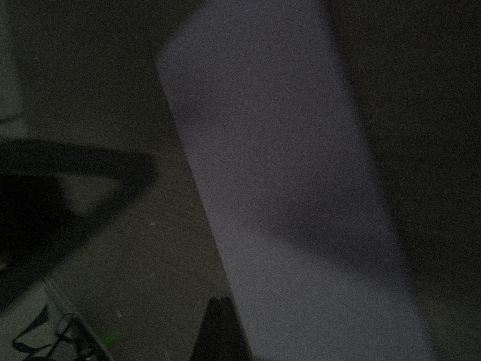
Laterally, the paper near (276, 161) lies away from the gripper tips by 32 mm to the right.
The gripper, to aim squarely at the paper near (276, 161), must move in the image up.
